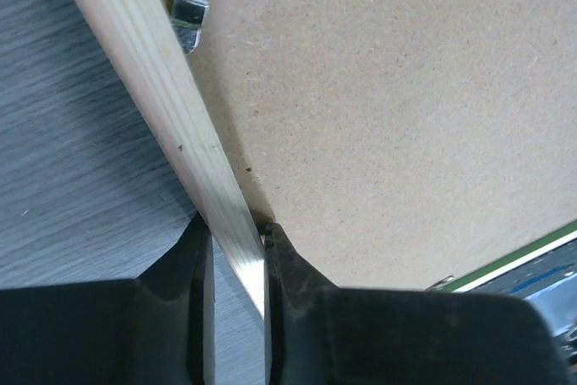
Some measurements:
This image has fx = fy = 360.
Operator: Does the metal clip @ [189, 6] lie left or right of the jaws?
Robot: left
Operator: By how much should the gripper move forward to bring its tips level with the metal clip @ [189, 6]?
Robot: approximately 0.4 in
